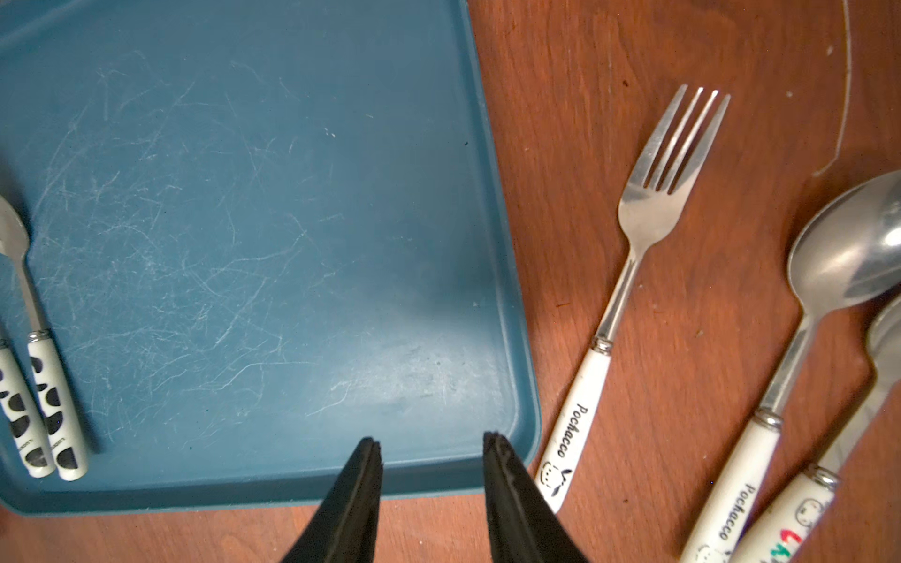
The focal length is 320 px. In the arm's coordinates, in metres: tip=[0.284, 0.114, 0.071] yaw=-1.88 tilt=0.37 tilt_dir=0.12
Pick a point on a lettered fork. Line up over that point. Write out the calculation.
Lettered fork: pixel (652, 202)
Going straight down, the gripper lands at: (459, 374)
Gap right in the picture ≈ 0.078 m
Gap up in the picture ≈ 0.075 m
Picture right, in the arm's axes = (cos(yaw), sin(yaw)) = (cos(-1.88), sin(-1.88)) = (-0.304, -0.953)
Picture up, in the arm's axes = (-sin(yaw), cos(yaw)) = (0.953, -0.304)
Move = gap right × picture right + gap up × picture up = 0.078 × (-0.304, -0.953) + 0.075 × (0.953, -0.304) = (0.048, -0.097) m
Target = tip + move = (0.284, 0.114) + (0.048, -0.097) = (0.332, 0.017) m
Distance to move = √(0.048² + (-0.097)²) = 0.108 m
Lined up before the move (within 0.02 m)? 0.108 ≥ 0.02, so no
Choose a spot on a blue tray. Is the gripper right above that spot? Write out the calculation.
Blue tray: pixel (248, 167)
Going straight down, the gripper lands at: (459, 374)
Gap right in the picture ≈ -0.104 m
Gap up in the picture ≈ 0.092 m
Picture right, in the arm's axes = (cos(yaw), sin(yaw)) = (cos(-1.88), sin(-1.88)) = (-0.304, -0.953)
Picture up, in the arm's axes = (-sin(yaw), cos(yaw)) = (0.953, -0.304)
Move = gap right × picture right + gap up × picture up = -0.104 × (-0.304, -0.953) + 0.092 × (0.953, -0.304) = (0.119, 0.071) m
Target = tip + move = (0.284, 0.114) + (0.119, 0.071) = (0.403, 0.185) m
Distance to move = √(0.119² + 0.071²) = 0.139 m
Lined up (within 0.02 m)? 0.139 ≥ 0.02, so no
